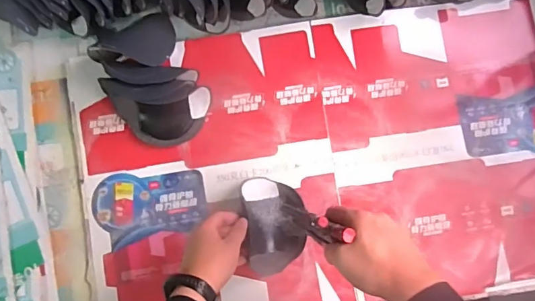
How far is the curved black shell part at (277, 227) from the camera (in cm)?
70.5
